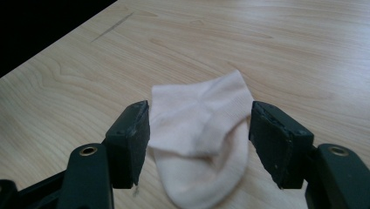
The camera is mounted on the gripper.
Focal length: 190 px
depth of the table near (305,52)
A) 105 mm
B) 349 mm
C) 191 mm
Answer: C
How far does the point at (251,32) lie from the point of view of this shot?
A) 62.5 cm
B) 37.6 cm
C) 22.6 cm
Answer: C
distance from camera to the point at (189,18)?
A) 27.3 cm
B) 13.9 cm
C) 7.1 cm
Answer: A
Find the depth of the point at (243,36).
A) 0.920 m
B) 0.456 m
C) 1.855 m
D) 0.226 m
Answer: D
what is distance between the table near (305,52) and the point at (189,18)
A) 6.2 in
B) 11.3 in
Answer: A
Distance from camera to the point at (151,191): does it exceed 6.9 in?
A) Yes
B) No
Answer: B
